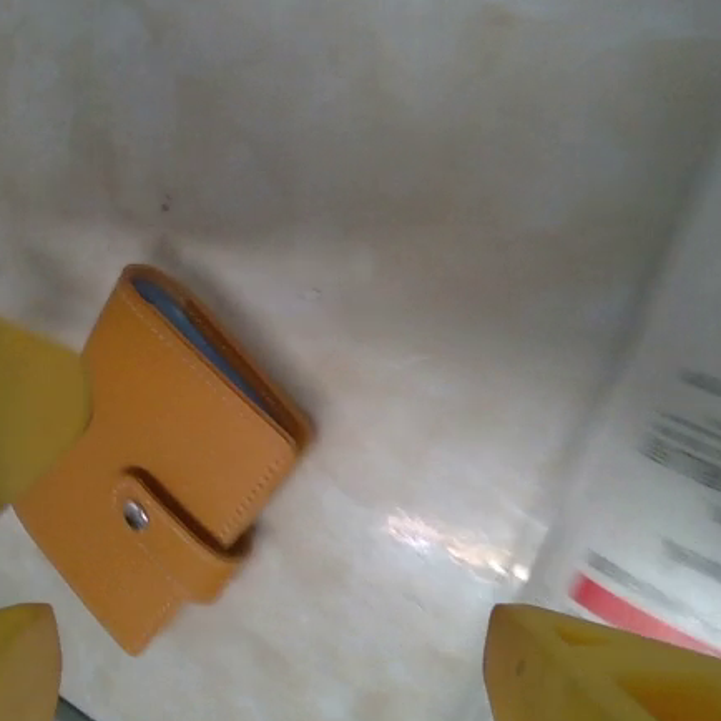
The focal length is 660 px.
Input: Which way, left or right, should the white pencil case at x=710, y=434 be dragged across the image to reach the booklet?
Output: Left.
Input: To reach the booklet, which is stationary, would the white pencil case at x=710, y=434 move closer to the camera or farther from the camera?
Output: Farther.
